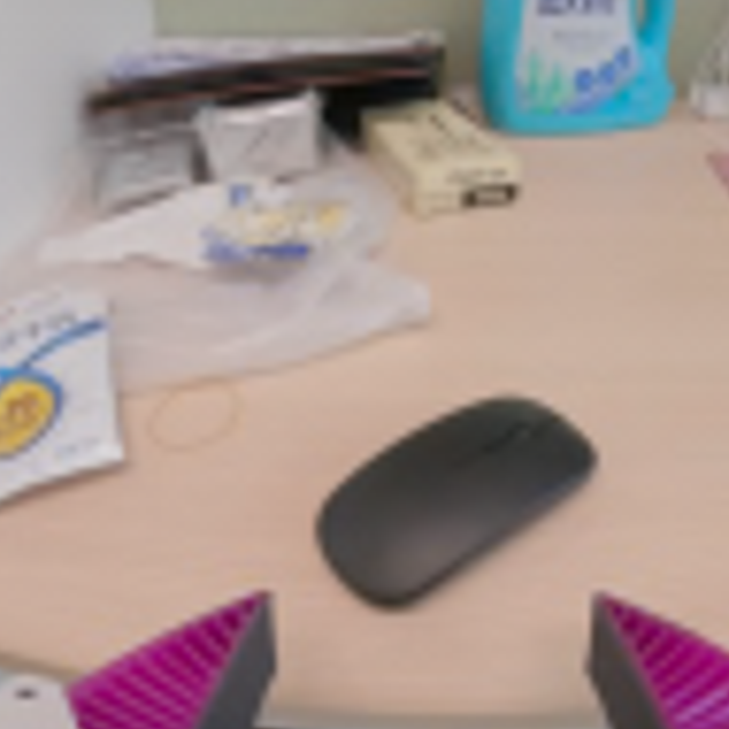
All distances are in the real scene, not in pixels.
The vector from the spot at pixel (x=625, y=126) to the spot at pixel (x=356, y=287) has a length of thirty-four centimetres.
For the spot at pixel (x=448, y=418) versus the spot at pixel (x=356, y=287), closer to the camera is the spot at pixel (x=448, y=418).
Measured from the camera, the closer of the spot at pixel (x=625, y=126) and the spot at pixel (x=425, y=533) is the spot at pixel (x=425, y=533).
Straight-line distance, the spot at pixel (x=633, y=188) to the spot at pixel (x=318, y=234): twenty-four centimetres.
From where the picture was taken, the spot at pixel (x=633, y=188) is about forty-five centimetres away.
